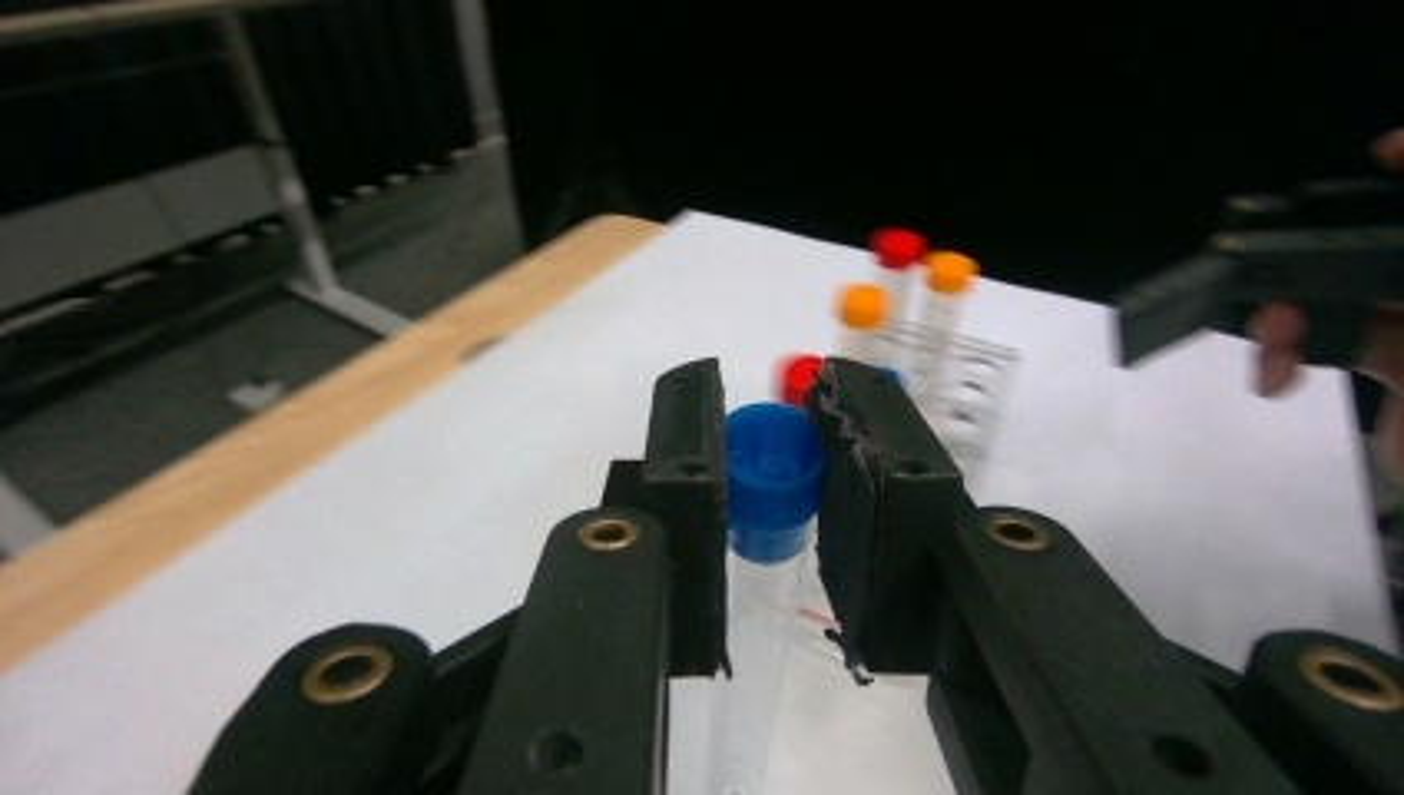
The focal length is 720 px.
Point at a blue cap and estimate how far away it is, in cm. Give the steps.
Pixel: (773, 438)
Edges: (774, 402), (774, 561)
Size in the image = 561 - 402 = 159 px
True size: about 2.2 cm
Distance from the camera = focal length * true size / size in the image = 720 * 2.2 / 159 = 10.0 cm
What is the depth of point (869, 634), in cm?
8.2
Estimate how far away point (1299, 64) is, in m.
0.720
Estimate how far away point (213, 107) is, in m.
1.748
